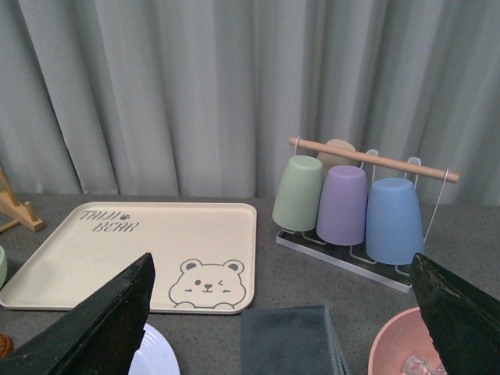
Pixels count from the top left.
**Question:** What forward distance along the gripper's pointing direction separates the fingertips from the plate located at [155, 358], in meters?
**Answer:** 0.131

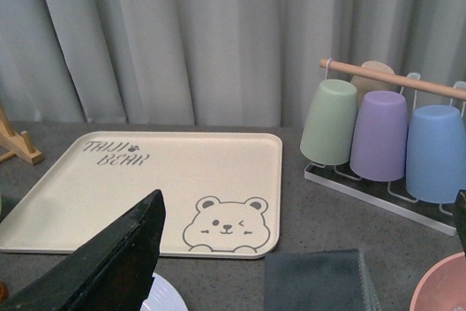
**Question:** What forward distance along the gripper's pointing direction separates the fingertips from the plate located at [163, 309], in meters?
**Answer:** 0.131

